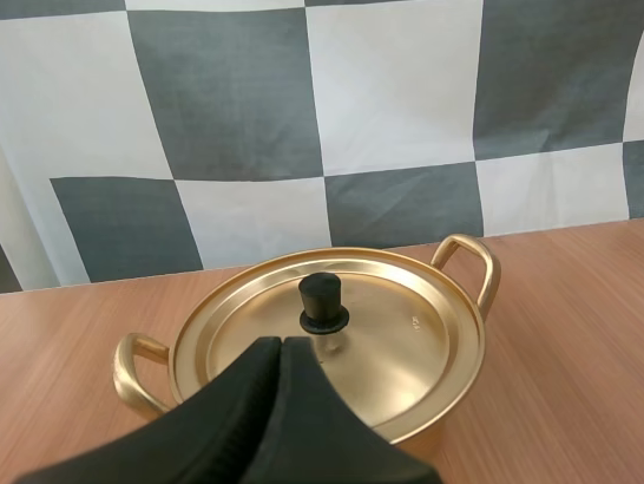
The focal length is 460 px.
Estimate the camera's range to pixel (464, 390).
A: 0.208 metres
B: 0.307 metres
A: 0.208 metres
From the camera, how far is the black knob near (322, 303)?
A: 0.240 metres
B: 0.341 metres
A: 0.240 metres
Is pixel (373, 311) nearer the camera than pixel (622, 250), or is it the reverse?
A: pixel (622, 250)
B: pixel (373, 311)
B: pixel (373, 311)
the depth at pixel (514, 228)?
A: 0.468 metres
B: 0.846 metres
A: 0.468 metres
I need to know if pixel (569, 220) is closer than 1 metre to the camera.
A: Yes
B: No
A: Yes
